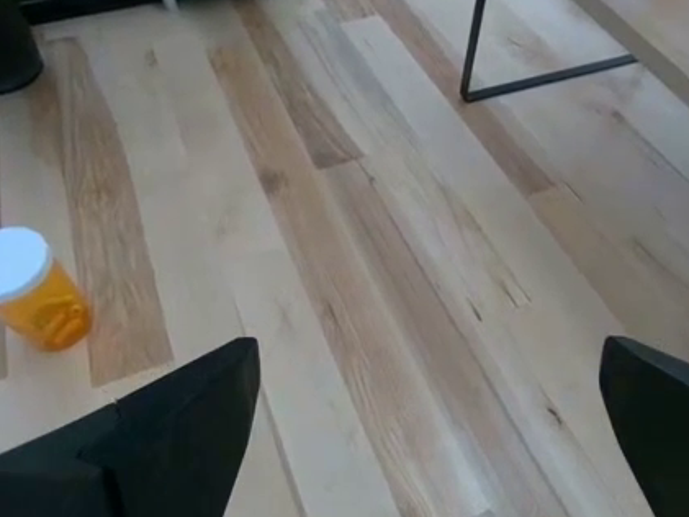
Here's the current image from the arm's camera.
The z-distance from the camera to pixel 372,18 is 53.4 cm.
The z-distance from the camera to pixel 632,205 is 37.9 cm.
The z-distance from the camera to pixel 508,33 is 51.5 cm.
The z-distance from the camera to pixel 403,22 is 52.9 cm.
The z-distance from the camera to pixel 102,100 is 46.6 cm.
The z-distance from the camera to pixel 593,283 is 34.0 cm.
